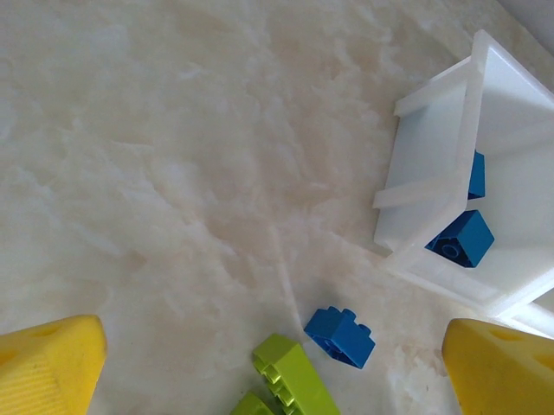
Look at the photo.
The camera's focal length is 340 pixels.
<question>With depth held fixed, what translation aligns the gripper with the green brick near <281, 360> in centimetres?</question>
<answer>right 0.5, then down 8.7</answer>
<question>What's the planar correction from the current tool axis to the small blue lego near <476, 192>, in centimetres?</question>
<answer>right 17.0, then down 3.9</answer>
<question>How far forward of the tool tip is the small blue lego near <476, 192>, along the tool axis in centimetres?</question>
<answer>19.4</answer>
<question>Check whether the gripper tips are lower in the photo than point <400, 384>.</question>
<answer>no</answer>
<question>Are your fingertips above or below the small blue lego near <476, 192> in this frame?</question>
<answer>below</answer>
